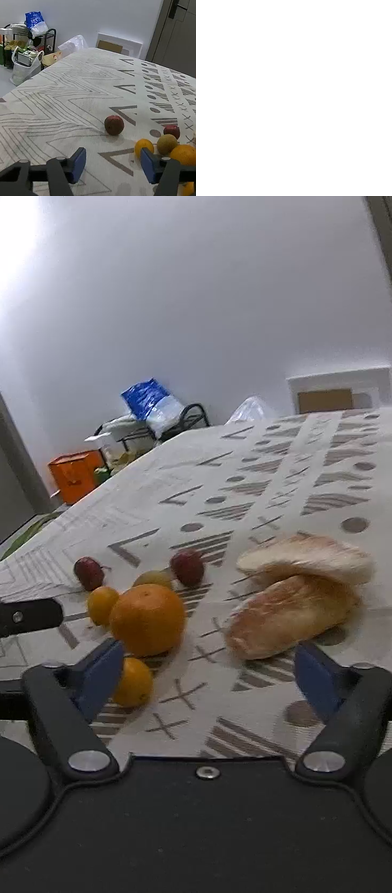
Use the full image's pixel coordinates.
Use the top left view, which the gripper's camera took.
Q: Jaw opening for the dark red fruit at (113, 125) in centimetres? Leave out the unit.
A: 2.6
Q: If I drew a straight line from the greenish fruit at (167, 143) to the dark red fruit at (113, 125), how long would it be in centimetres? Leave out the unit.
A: 7.2
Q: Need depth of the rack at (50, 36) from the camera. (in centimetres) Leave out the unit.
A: 158.3
